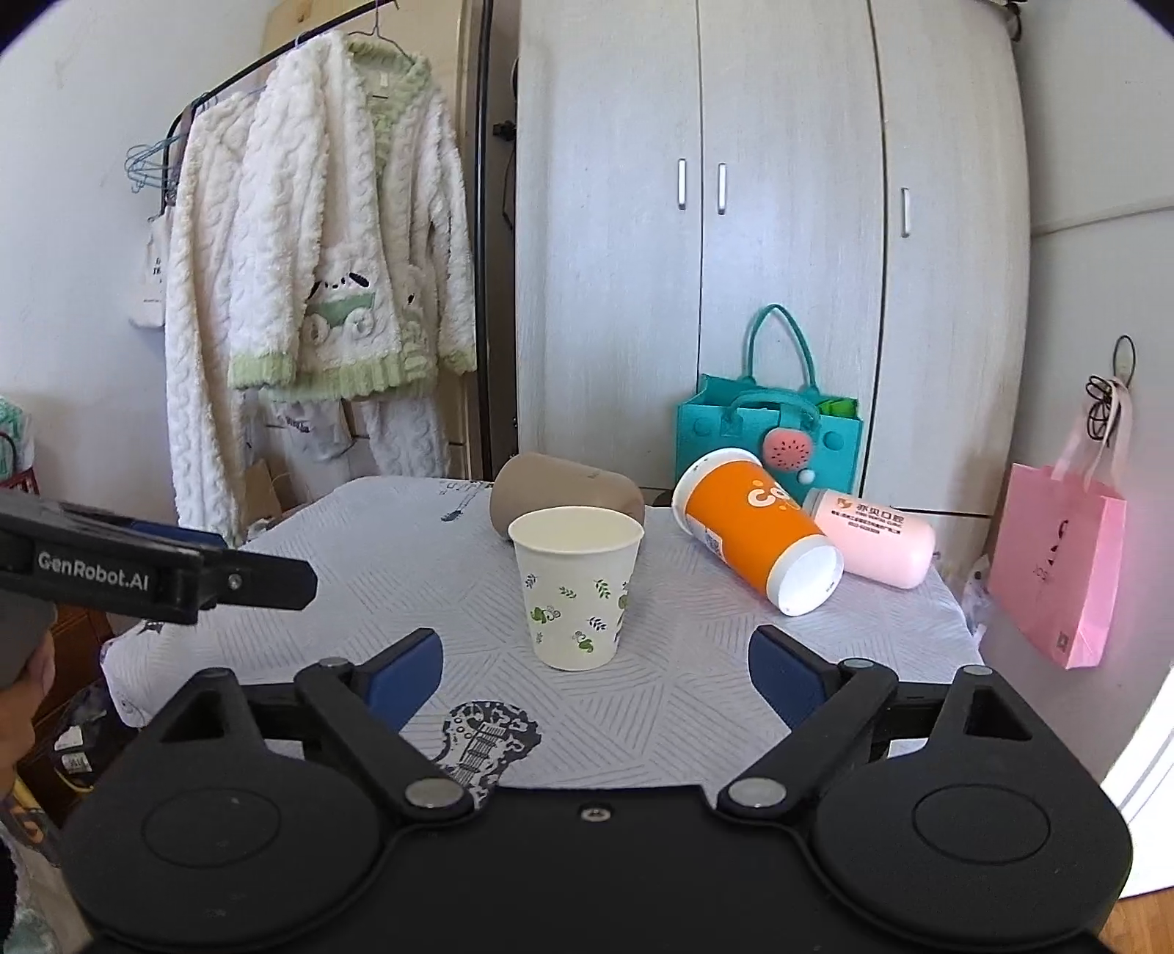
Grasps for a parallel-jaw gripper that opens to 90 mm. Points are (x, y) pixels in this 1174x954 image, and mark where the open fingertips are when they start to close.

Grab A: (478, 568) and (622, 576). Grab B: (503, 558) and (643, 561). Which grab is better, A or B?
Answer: B

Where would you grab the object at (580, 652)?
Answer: [[498, 578], [654, 580]]

